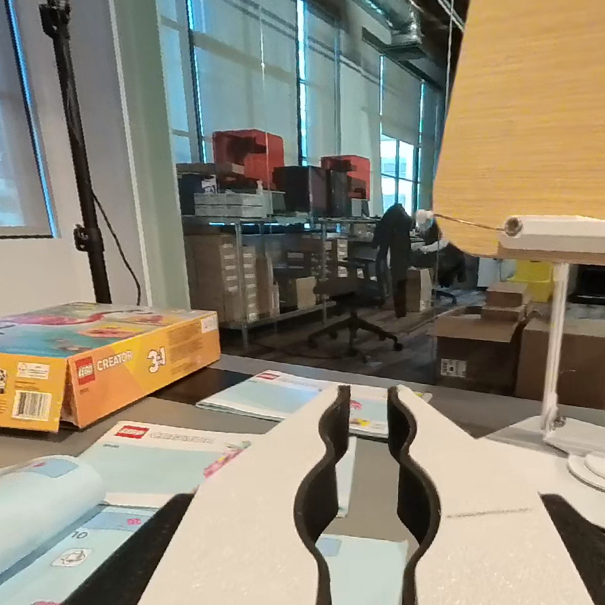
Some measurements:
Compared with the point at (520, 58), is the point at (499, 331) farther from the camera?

yep

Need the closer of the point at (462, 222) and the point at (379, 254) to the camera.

the point at (462, 222)

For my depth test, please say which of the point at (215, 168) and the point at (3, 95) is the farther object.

the point at (215, 168)

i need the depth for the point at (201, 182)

13.4 feet

